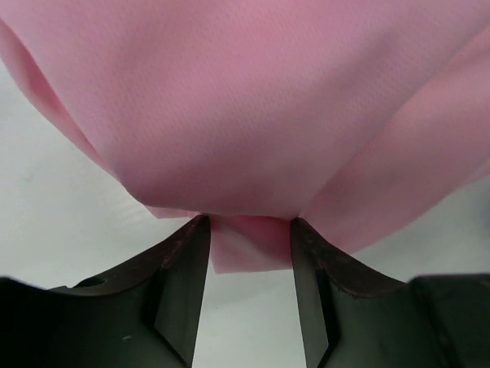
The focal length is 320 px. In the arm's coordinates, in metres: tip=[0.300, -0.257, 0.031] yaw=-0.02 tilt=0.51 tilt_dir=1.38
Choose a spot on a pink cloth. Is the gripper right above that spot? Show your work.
Pink cloth: pixel (257, 107)
Going straight down, the gripper lands at: (250, 221)
Offset right in the picture ~ 0.003 m
Offset up in the picture ~ 0.055 m
Picture right, in the arm's axes = (cos(yaw), sin(yaw)) = (cos(-0.02), sin(-0.02)) = (1.000, -0.020)
Picture up, in the arm's axes = (-sin(yaw), cos(yaw)) = (0.020, 1.000)
Move = offset right * picture right + offset up * picture up = 0.003 * (1.000, -0.020) + 0.055 * (0.020, 1.000) = (0.004, 0.055) m
New position = tip + move = (0.300, -0.257) + (0.004, 0.055) = (0.304, -0.202) m
Distance to move = sqrt(0.004**2 + 0.055**2) = 0.055 m
Lined up (within 0.02 m)? 0.055 >= 0.02, so no
